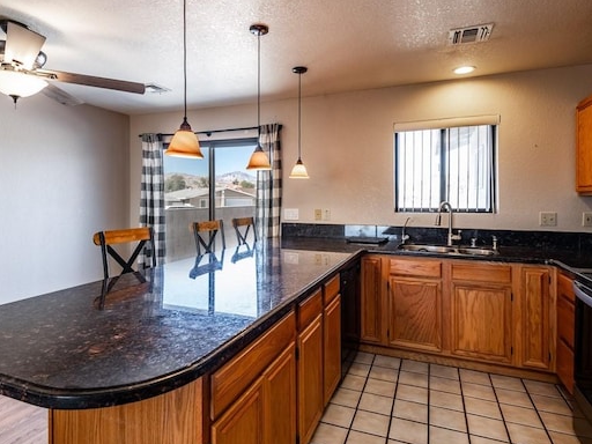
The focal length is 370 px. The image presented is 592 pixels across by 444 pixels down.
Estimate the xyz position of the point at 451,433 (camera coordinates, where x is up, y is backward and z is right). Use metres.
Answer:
(-1.17, -2.09, 0.85)

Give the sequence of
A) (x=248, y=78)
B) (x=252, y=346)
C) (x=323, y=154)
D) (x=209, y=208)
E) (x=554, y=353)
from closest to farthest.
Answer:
1. (x=252, y=346)
2. (x=554, y=353)
3. (x=248, y=78)
4. (x=323, y=154)
5. (x=209, y=208)

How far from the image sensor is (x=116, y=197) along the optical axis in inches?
174

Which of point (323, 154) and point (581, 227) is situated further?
point (323, 154)

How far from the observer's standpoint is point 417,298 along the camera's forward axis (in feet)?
9.60

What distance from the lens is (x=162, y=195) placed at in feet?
14.2

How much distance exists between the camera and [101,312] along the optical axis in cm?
126

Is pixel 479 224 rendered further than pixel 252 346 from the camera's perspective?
Yes

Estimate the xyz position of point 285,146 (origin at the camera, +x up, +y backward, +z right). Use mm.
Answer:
(795, -3869, -125)

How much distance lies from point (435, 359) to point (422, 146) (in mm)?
1859

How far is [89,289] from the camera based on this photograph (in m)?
1.57

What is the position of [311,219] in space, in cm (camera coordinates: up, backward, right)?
(3, -383, 15)

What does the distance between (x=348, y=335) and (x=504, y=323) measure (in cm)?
111

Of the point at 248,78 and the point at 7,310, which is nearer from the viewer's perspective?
the point at 7,310

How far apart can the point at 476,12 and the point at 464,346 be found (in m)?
2.23

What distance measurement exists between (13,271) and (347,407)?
3.17 m

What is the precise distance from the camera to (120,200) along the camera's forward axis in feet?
14.7

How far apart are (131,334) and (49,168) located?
338 centimetres

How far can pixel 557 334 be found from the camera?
8.39ft

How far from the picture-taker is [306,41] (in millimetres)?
2450

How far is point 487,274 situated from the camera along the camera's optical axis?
9.00 feet

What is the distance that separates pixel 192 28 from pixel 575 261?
9.37 feet

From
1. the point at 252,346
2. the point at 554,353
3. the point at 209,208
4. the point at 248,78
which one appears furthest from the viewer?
the point at 209,208
